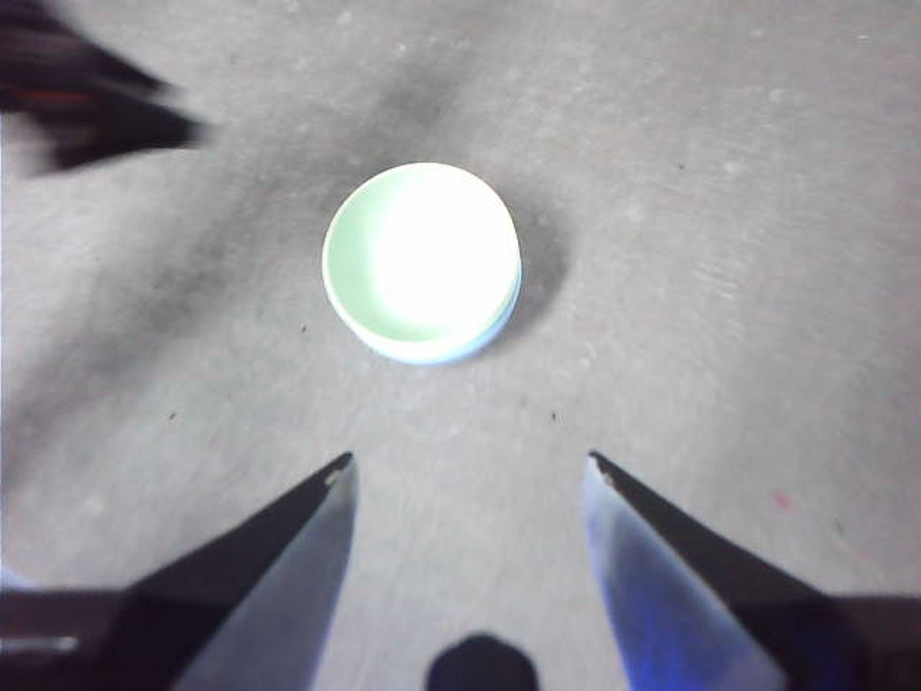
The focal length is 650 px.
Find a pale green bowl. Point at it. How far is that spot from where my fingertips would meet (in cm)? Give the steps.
Where the fingertips would meet: at (477, 499), depth ≈ 12.3 cm
Pale green bowl: at (420, 248), depth ≈ 51.5 cm
Forward = object depth − fingertip depth = 51.5 − 12.3 = 39.2 cm
Right of the fingertips ≈ -4.2 cm
Down from the fingertips ≈ -10.5 cm
Distance = √(forward² + right² + down²) = √(39.2² + (-4.2)² + (-10.5)²) = 40.8 cm
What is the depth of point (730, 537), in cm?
43.0
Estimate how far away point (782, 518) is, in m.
0.430
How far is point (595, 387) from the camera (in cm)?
47.8
